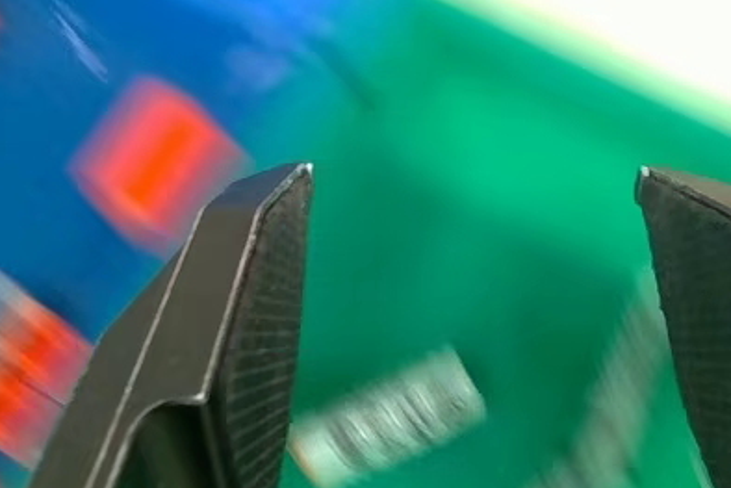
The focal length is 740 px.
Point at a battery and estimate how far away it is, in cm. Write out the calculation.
Location: (409, 414)
Endpoints: (301, 467), (472, 382)
Size in pixels = √((472 - 301)² + (467 - 382)²) = 191 px
True size ≈ 4.9 cm
Depth = focal length · true size / size in pixels = 740 · 4.9 / 191 = 19.0 cm
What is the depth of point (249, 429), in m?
0.07
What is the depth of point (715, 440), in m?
0.08
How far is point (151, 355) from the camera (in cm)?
6.3
